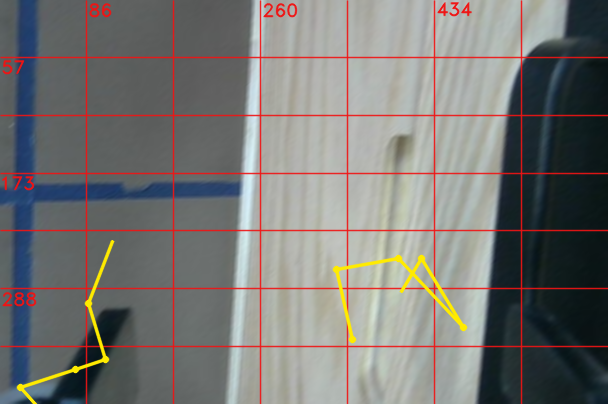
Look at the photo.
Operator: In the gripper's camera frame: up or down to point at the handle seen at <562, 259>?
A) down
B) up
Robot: B
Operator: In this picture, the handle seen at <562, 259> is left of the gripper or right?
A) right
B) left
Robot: A
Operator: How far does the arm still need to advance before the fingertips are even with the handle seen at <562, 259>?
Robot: 0.7 cm.
